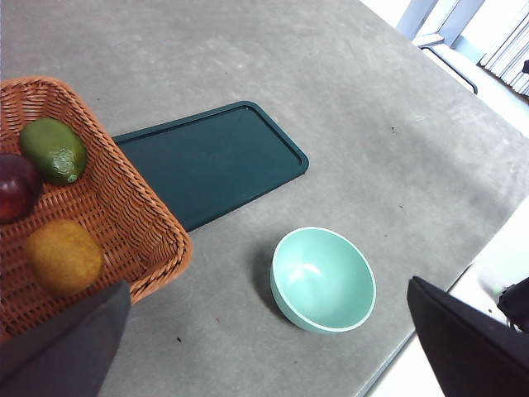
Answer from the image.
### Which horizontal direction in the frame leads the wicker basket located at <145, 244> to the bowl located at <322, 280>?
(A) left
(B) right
B

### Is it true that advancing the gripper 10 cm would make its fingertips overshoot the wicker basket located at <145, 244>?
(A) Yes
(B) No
B

